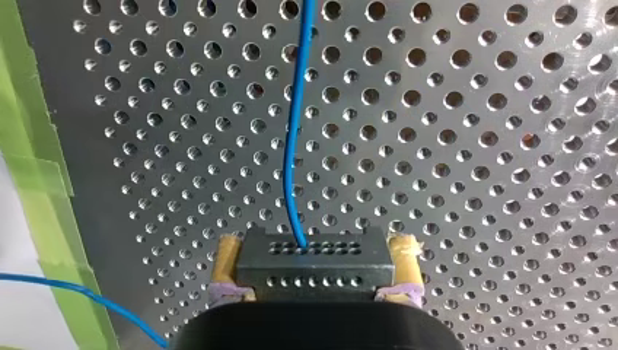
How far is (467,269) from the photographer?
0.269 m

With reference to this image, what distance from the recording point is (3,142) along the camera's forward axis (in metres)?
0.274

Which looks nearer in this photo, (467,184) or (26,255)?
(467,184)

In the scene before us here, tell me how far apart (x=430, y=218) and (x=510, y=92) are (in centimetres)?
8.1

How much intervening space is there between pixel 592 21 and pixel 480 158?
3.01 inches

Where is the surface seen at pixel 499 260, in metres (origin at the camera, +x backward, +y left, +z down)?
(-0.266, -0.114, 0.044)

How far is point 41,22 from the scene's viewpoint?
227mm

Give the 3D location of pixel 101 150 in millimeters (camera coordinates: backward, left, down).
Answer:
(-266, 126, -22)

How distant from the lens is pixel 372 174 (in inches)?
9.62

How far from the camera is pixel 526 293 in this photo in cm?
27.3

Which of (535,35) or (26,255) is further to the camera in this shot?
(26,255)

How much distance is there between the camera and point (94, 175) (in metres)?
0.277

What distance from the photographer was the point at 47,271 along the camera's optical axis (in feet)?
1.103

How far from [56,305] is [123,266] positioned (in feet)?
0.297

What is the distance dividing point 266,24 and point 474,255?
0.176m

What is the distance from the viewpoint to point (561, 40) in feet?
0.631

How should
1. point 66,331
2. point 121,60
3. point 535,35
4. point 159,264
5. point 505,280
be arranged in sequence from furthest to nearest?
point 66,331 → point 159,264 → point 505,280 → point 121,60 → point 535,35
